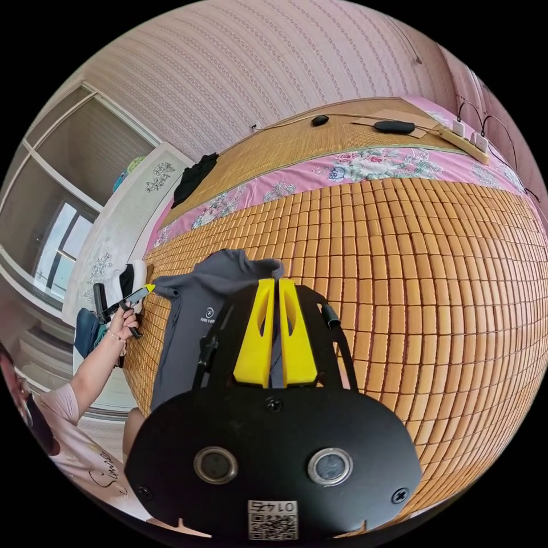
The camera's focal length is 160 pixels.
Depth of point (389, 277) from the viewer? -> 20.1 centimeters.
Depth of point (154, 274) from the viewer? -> 70.7 centimeters.
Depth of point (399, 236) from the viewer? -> 21.0 centimeters.
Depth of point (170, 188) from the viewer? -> 118.0 centimeters.
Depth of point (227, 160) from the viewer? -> 89.9 centimeters.
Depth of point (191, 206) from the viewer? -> 81.7 centimeters.
